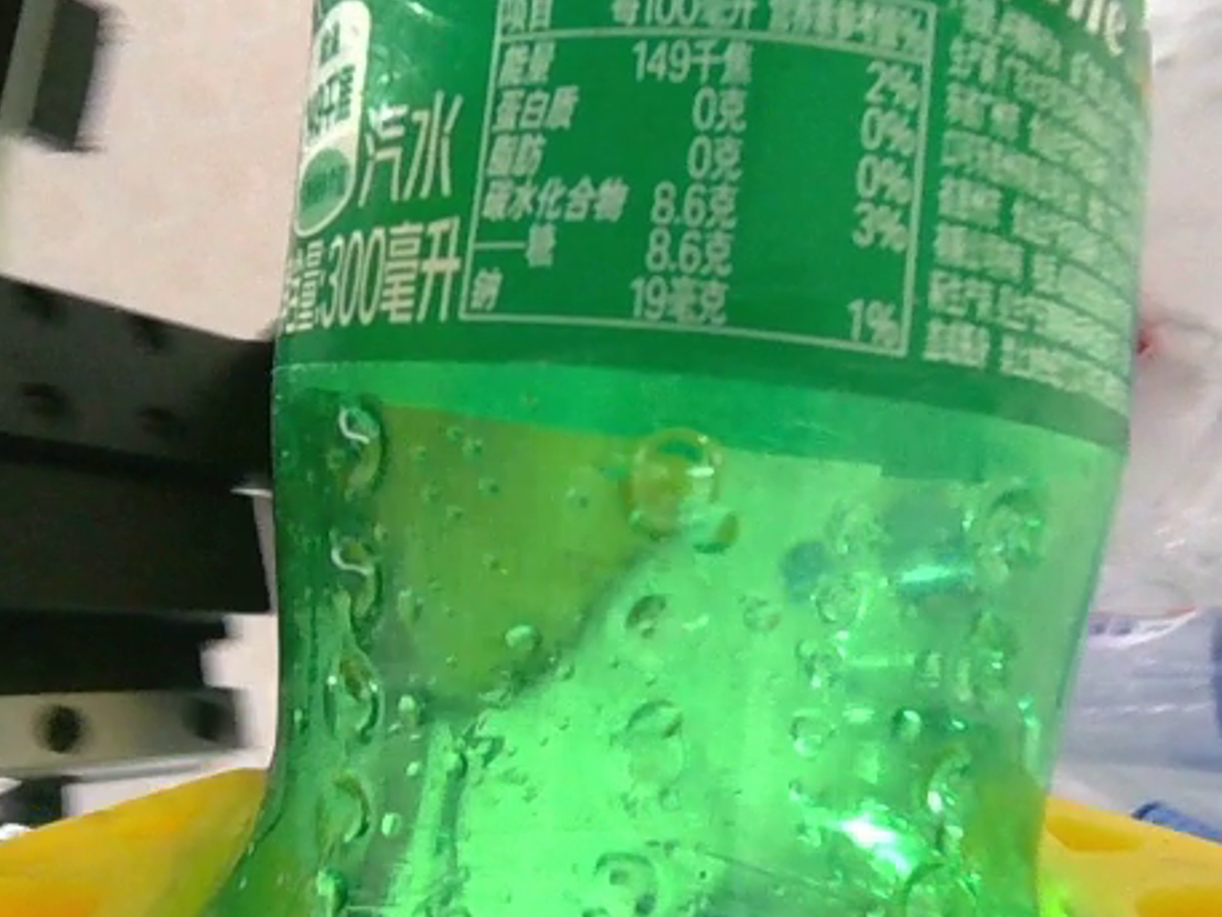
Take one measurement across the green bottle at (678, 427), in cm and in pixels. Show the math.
Real size ≈ 5.6 cm
Opposite edges: (275, 395), (1118, 462)
Size in the image = sqrt((1118 - 275)^2 + (462 - 395)^2) = 846 px
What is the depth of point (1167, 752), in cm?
35.6
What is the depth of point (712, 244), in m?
0.057
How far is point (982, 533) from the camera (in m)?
0.062
